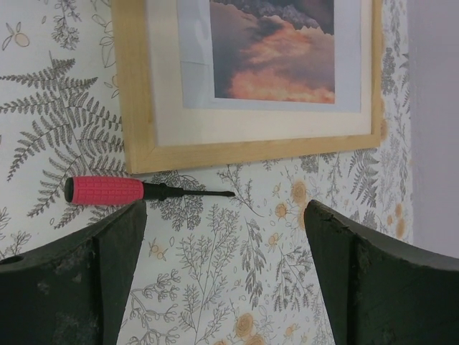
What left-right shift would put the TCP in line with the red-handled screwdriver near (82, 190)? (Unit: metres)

0.102 metres left

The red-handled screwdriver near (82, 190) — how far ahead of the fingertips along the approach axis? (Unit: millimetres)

37 millimetres

